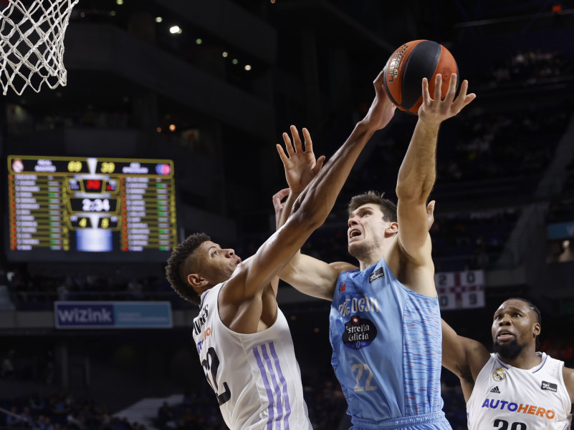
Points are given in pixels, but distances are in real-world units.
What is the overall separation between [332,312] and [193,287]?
2.44 feet

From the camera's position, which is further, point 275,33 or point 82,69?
point 275,33

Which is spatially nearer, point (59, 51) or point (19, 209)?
point (59, 51)

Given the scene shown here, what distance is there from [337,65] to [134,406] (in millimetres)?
15559

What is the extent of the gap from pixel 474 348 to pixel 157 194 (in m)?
13.8

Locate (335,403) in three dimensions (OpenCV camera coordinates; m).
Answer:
(1.03, 3.98, 17.05)

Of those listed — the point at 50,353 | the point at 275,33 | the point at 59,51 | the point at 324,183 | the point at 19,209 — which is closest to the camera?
the point at 324,183

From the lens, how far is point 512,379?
17.3 ft

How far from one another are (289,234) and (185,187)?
19.9m

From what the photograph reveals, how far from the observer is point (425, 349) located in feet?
12.8

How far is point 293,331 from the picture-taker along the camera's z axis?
23.6 m

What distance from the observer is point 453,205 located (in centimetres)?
2109

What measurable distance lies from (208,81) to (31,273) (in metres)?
7.70

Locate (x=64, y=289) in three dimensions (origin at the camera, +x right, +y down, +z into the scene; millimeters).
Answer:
(-5300, 1773, 19303)

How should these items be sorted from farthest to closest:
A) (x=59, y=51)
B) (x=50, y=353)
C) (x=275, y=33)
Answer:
1. (x=275, y=33)
2. (x=50, y=353)
3. (x=59, y=51)

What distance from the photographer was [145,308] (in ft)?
63.6

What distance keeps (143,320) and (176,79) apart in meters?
7.15

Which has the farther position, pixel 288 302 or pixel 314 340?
pixel 314 340

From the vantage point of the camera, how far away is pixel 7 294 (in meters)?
18.7

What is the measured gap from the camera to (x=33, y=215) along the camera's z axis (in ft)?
58.2

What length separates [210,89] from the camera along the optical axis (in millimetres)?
23819

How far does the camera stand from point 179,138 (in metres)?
24.9

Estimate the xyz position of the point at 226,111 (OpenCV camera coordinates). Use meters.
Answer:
(-1.82, -3.11, 24.41)
